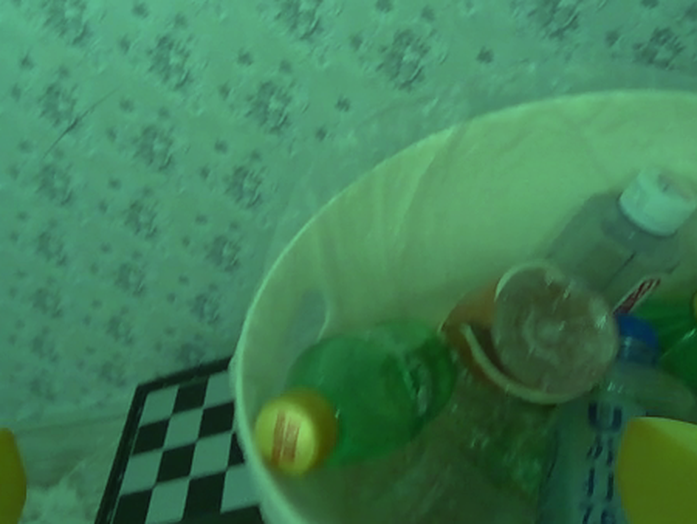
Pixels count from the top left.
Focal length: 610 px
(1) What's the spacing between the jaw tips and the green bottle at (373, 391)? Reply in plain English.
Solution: Around 170 millimeters, I'd say.
